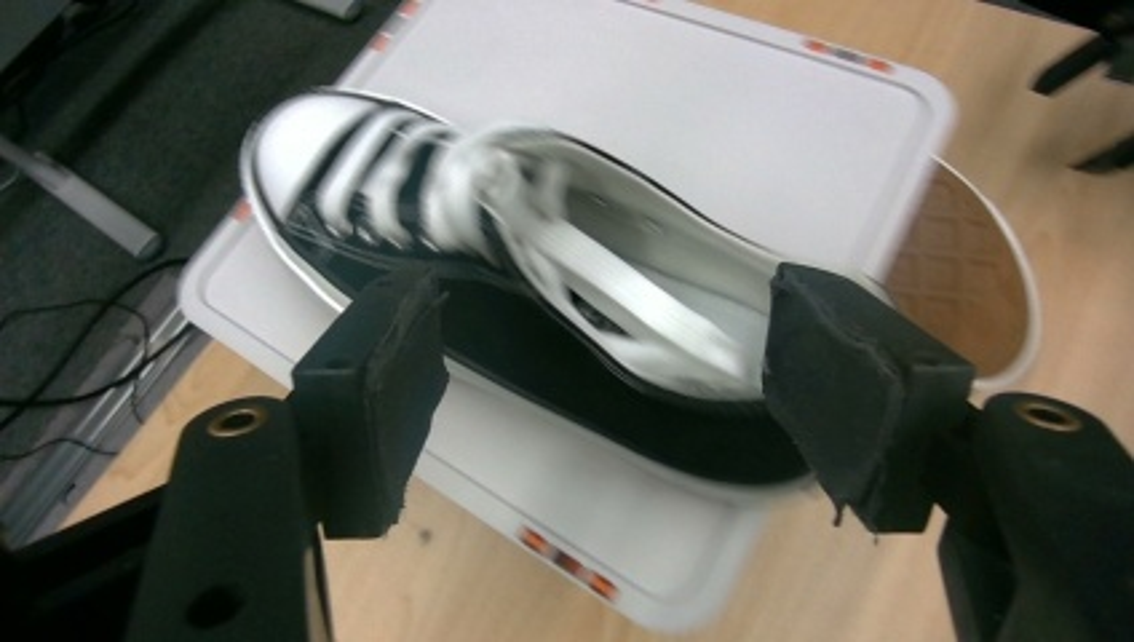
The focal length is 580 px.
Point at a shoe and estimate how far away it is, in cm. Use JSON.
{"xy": [557, 239], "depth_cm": 17.2}
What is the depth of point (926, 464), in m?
0.076
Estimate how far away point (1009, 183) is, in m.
0.401
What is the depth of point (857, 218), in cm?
22.3
